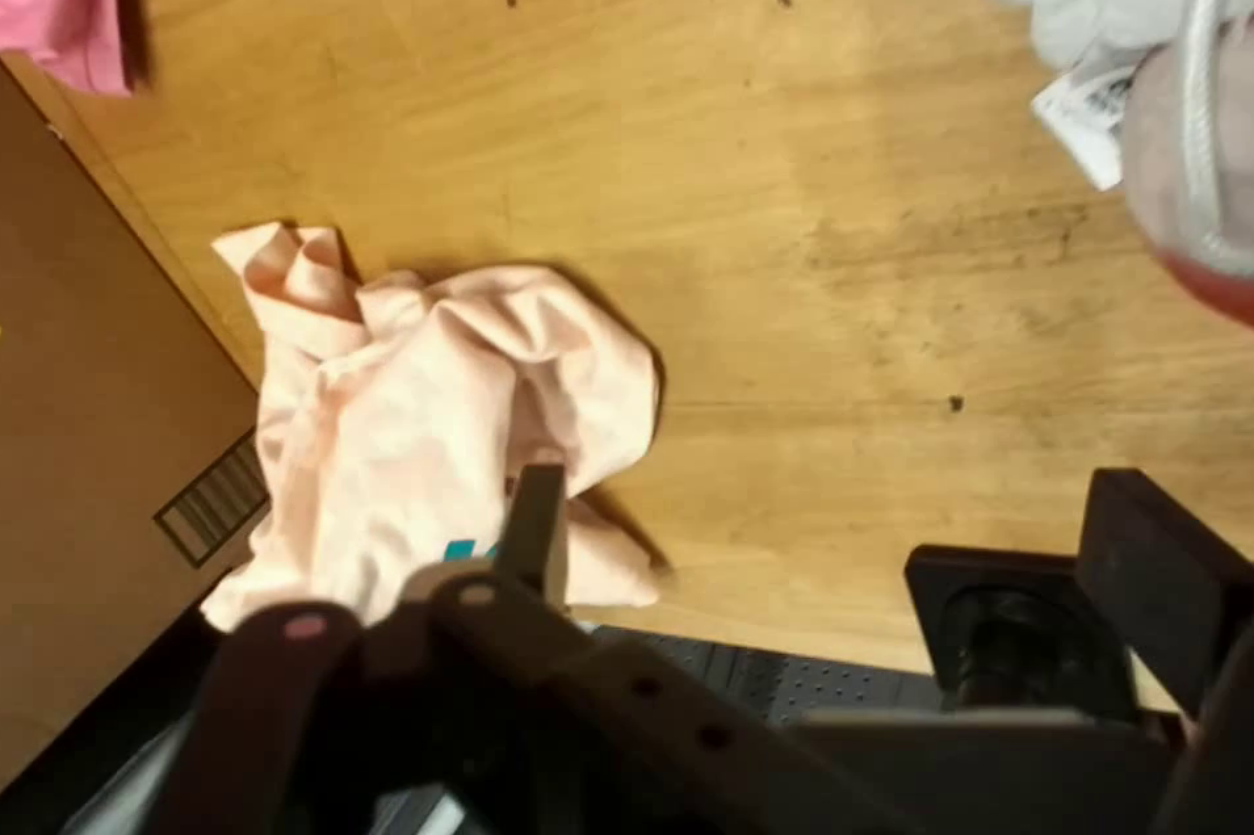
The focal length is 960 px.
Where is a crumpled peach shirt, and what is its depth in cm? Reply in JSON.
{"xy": [432, 415], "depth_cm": 36.6}
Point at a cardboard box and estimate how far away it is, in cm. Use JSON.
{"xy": [24, 415], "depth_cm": 44.4}
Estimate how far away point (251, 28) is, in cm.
37.0
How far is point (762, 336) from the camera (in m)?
0.35
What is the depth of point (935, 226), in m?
0.29
